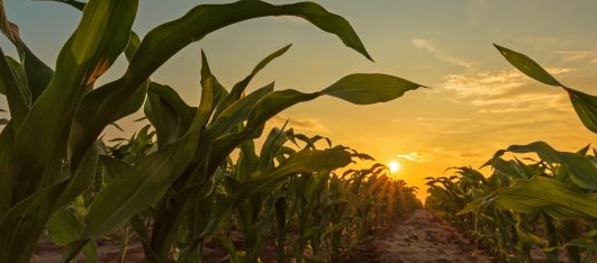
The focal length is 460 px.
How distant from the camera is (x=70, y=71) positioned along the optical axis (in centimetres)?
75

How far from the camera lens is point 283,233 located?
101 inches

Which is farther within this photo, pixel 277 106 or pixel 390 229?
pixel 390 229

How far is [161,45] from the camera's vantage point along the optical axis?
799mm

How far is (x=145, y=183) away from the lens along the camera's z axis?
2.95 ft

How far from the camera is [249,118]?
1.10 meters

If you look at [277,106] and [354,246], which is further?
[354,246]

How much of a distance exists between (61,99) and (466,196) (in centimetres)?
625

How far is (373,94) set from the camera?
3.50 feet

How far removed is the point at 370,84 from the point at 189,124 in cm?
51

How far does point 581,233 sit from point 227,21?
2.80 meters

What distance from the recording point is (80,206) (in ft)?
9.39

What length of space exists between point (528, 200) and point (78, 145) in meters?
1.15

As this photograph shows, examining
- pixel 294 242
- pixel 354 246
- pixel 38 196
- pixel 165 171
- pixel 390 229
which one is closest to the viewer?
pixel 38 196

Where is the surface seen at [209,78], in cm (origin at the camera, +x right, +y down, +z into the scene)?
(-21, -13, 110)

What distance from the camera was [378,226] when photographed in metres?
9.94

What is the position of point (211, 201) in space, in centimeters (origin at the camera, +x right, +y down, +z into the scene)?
(-26, 21, 134)

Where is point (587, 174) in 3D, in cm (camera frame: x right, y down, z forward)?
(88, 13, 139)

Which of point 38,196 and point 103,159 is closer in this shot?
point 38,196

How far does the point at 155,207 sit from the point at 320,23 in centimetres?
72

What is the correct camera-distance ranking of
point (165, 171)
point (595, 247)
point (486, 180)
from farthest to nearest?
point (486, 180) → point (595, 247) → point (165, 171)

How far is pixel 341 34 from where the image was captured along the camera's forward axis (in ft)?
3.02

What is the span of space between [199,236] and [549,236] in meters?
2.24
